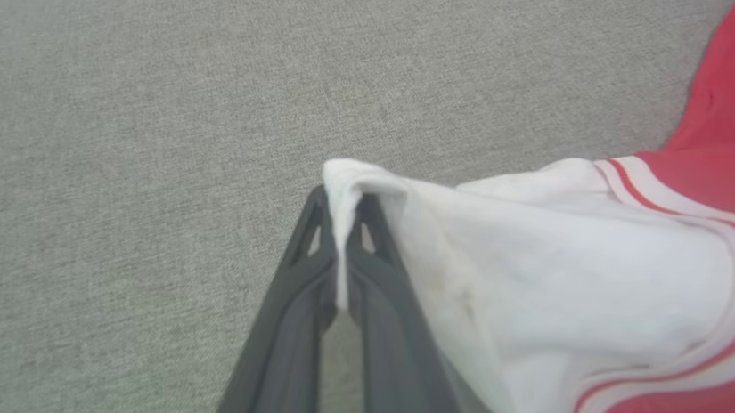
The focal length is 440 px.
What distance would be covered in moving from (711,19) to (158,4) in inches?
12.47

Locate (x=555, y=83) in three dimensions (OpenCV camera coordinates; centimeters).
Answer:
(8.9, -5.8, 20.1)

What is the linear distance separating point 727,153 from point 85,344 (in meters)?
0.249

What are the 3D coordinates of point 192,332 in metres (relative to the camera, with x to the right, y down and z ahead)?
(-0.058, 0.042, 0.148)

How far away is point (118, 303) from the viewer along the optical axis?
0.500 ft

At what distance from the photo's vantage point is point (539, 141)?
185 mm

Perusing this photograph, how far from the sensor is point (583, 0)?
0.772ft

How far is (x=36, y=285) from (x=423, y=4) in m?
0.223

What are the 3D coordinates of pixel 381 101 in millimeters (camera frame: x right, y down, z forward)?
(7, -49, 197)

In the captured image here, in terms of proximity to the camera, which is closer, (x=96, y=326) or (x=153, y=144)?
(x=96, y=326)

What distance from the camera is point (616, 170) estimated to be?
0.164 meters

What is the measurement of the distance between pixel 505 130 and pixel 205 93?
0.139 m

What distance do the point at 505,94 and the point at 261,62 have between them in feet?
0.394

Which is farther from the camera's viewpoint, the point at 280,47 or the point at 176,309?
the point at 280,47

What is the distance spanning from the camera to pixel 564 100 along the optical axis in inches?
7.73

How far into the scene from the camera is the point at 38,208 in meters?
0.171

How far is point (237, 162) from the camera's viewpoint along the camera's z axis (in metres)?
0.181

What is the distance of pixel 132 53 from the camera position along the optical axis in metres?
0.221

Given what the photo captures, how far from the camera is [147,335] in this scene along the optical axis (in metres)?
0.148

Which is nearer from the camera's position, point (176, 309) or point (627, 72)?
point (176, 309)

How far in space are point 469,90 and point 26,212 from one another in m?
0.196
